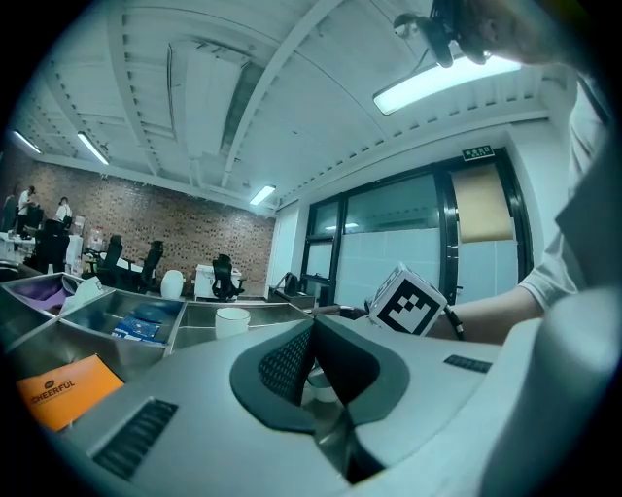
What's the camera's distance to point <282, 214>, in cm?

406.9 cm.

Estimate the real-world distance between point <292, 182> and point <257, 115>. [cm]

167.2 cm.

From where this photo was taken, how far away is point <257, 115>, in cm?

142.3 cm.

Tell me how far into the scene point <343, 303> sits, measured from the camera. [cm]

232.0 cm.

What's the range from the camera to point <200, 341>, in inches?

11.0 in.

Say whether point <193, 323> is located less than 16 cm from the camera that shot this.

Nope.

